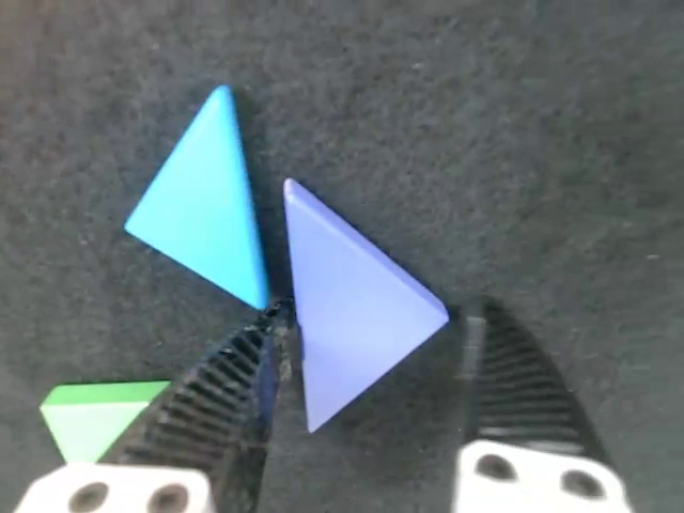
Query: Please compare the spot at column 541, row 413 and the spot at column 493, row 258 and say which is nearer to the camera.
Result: The spot at column 541, row 413.
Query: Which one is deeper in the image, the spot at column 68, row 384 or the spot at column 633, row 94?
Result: The spot at column 68, row 384.
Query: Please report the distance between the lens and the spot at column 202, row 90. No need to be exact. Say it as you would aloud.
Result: Ninety-five millimetres.
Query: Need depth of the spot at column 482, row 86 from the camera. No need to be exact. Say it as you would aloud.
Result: Ninety-four millimetres.
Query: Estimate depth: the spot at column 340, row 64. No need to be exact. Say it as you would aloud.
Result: Ninety-two millimetres.
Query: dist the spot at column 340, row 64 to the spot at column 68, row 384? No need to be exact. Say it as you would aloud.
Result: One hundred nine millimetres.
